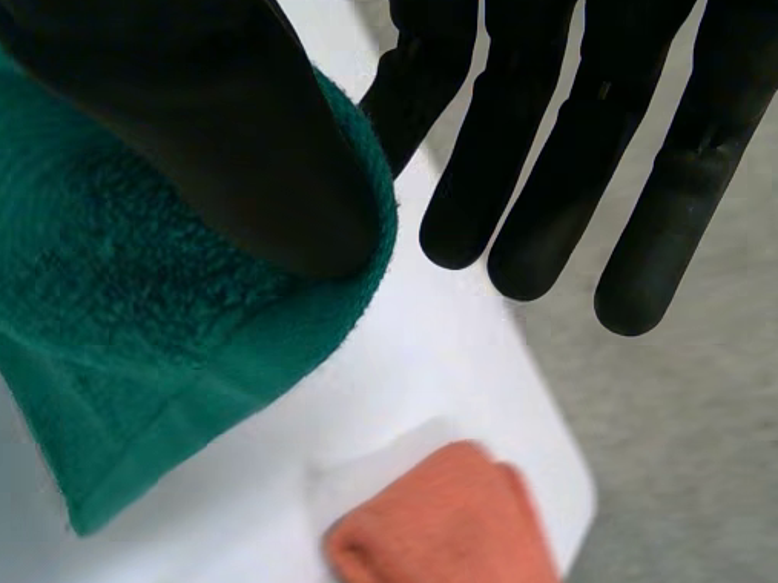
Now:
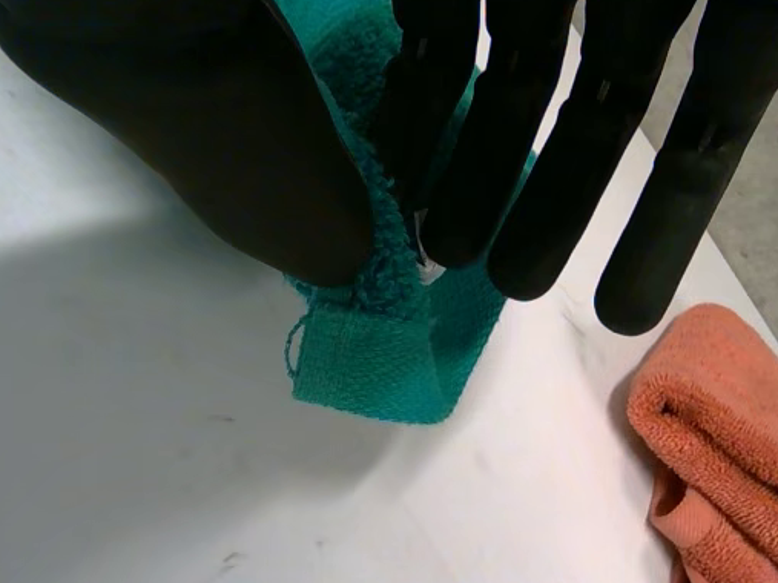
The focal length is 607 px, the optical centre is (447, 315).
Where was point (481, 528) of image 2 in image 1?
out of view
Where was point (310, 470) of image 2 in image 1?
out of view
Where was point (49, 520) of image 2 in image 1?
out of view
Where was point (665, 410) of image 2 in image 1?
[351, 548]
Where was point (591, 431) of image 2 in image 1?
[296, 558]
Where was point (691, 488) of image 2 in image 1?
out of view
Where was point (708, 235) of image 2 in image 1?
[530, 358]
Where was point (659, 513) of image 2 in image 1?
out of view
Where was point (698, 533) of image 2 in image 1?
out of view
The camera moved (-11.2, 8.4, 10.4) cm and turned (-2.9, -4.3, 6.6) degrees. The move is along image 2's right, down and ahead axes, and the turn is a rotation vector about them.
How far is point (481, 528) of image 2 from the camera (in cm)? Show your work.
Match in image 1: out of view, so can't triangulate
Estimated depth ≈ 19.7 cm
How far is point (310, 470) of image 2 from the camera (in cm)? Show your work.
Match in image 1: out of view, so can't triangulate
Estimated depth ≈ 16.4 cm
